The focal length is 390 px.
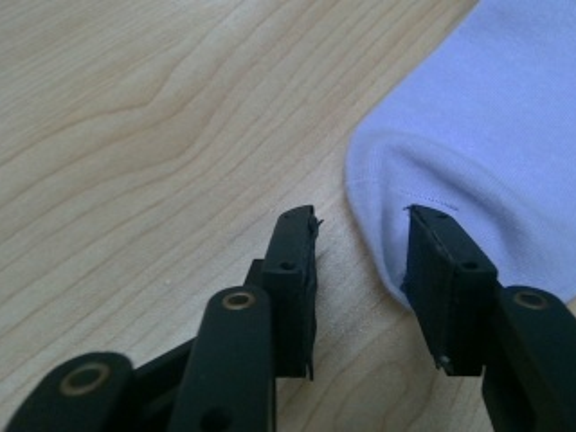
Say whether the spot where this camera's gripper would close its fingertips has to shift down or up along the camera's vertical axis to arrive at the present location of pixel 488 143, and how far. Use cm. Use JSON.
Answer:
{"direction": "up", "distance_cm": 3.1}

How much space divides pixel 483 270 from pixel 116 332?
0.316ft

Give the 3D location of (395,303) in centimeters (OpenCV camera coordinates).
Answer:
(3.1, 2.5, 10.8)

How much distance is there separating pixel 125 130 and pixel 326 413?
10.9 centimetres

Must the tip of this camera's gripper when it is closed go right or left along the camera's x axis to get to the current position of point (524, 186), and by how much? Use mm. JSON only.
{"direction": "right", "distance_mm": 54}

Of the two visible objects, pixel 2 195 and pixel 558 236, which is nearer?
pixel 558 236

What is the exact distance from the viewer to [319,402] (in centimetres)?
10.1

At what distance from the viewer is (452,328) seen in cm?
7.1

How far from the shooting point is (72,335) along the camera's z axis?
0.113 m

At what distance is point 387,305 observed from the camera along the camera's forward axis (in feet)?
0.356

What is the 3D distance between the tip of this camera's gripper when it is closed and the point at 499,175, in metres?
0.051

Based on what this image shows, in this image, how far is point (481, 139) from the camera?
0.402 feet

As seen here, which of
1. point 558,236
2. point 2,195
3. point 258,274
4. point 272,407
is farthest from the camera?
point 2,195

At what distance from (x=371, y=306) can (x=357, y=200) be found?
0.030 metres

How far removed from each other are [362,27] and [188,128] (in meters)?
0.075

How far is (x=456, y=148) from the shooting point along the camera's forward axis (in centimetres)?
12.0

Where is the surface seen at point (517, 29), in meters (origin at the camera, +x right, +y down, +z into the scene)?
(0.086, -0.070, 0.138)

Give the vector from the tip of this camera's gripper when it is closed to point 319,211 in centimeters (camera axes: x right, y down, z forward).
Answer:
(-1.0, -0.9, 0.8)

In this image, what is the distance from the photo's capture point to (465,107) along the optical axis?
0.128 m

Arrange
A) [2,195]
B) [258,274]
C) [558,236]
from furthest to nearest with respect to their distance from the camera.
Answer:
[2,195]
[558,236]
[258,274]

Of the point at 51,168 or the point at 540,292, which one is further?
the point at 51,168

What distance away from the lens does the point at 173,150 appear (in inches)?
5.20

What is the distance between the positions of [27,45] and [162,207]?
0.088 metres

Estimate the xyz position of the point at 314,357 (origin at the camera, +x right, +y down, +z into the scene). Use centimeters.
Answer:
(0.7, 3.8, 10.5)

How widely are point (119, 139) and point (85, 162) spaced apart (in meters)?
0.013

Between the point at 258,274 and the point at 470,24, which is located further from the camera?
the point at 470,24

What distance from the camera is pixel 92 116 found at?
0.139 metres
